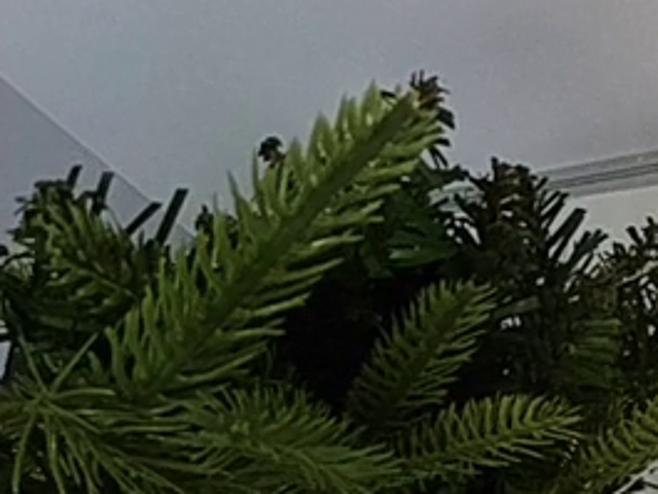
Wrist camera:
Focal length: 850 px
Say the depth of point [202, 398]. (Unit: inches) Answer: 5.0
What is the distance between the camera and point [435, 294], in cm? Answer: 15.1
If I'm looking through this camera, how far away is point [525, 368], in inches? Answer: 7.5
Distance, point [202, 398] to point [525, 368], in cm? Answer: 9.0
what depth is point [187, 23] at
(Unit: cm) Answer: 66.1
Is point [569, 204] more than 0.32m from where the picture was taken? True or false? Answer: true
